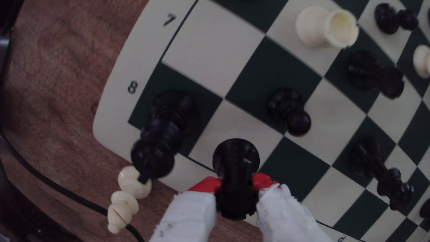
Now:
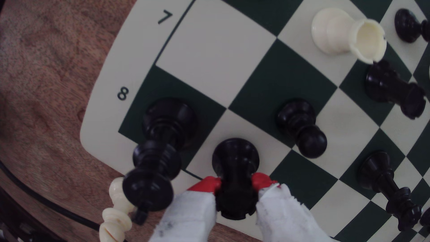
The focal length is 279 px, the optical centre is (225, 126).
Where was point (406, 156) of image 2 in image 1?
[397, 144]
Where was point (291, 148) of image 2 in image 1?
[283, 135]
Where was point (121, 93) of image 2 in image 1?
[131, 86]
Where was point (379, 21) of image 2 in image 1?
[358, 15]
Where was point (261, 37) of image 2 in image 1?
[251, 35]
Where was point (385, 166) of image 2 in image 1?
[375, 151]
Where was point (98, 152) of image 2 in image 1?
[109, 142]
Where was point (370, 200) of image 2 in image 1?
[365, 189]
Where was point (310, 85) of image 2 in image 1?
[297, 76]
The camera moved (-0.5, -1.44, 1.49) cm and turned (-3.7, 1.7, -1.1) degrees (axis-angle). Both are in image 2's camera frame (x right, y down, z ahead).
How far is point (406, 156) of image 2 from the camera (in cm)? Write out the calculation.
Match in image 1: (397, 144)
Lens distortion: too large to triangulate
Depth by eye ≈ 13.6 cm
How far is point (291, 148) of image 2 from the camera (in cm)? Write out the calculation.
Match in image 1: (283, 135)
Lens distortion: small
Without the rotation = (283, 135) rotated by (3.7, -1.7, 1.1) degrees = (274, 118)
Parallax in y = 118 − 148 = -30 px
Pixels from centre = 118 − 126 = -8 px
Depth = (focal length × move down − pixels from centre × move ahead) / parallax = (279 × (-1.44) − (-8) × 1.49) / (-30) = (-401.76 − (-11.92)) / (-30) = -389.84 / (-30) = 13.0 cm
